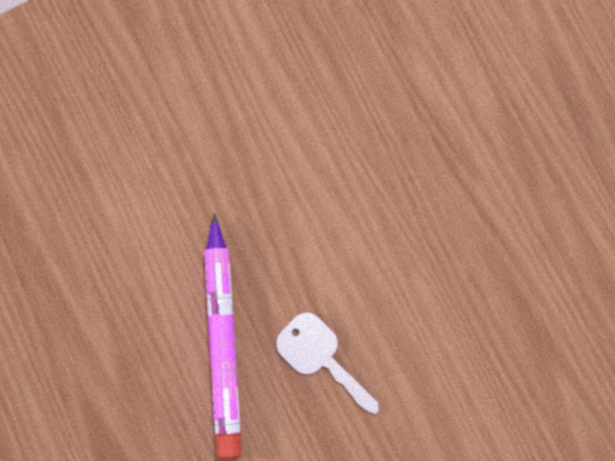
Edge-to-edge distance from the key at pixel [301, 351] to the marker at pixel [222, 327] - 1.9 cm
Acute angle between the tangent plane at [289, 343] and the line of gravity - 90°
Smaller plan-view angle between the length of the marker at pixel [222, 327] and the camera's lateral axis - 86°
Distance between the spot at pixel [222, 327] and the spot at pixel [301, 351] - 3.8 cm
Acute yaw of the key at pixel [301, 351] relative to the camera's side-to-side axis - 44°
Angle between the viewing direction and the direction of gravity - 8°
